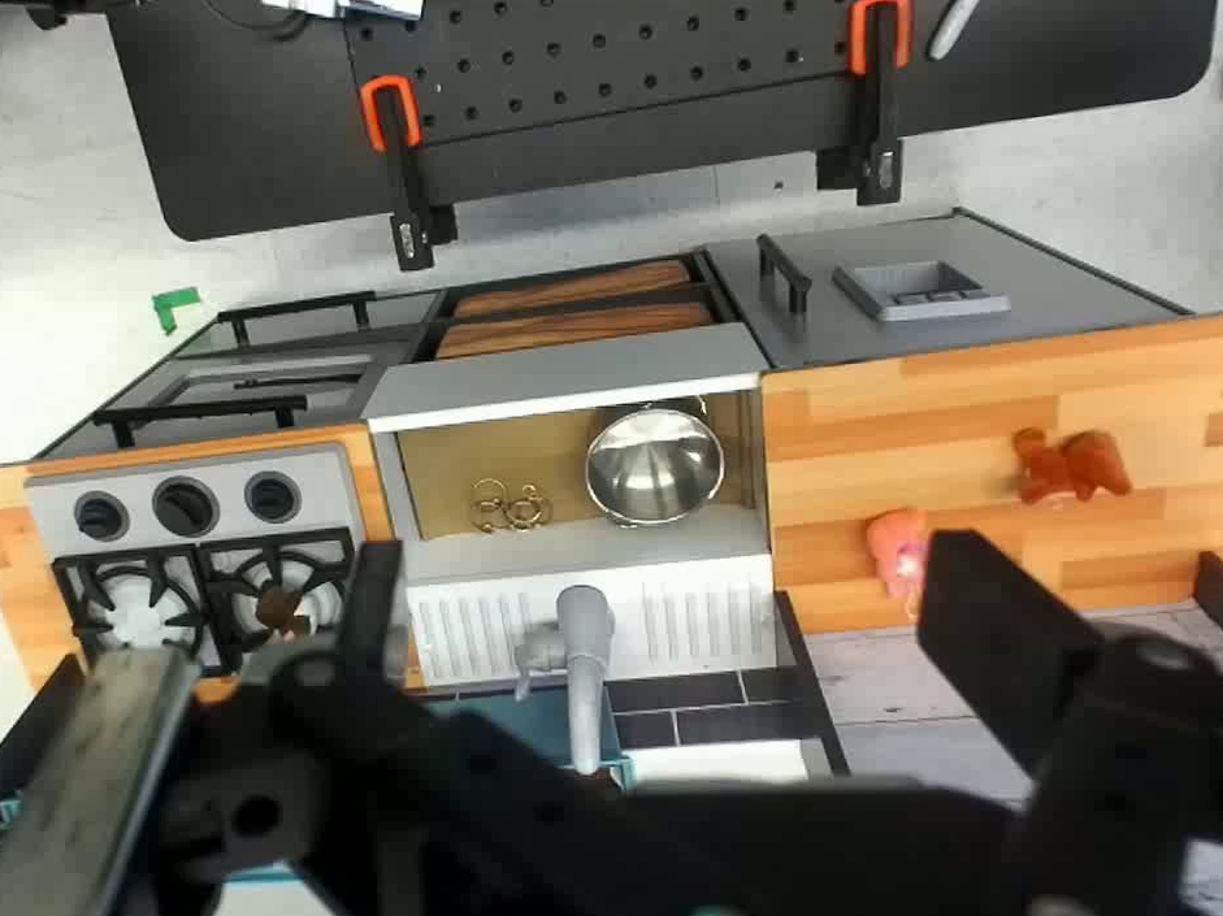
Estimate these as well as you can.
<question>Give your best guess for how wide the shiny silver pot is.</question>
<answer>125 mm</answer>
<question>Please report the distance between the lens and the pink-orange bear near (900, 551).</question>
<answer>779 mm</answer>
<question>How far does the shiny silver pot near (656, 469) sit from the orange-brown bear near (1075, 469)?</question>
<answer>328 mm</answer>
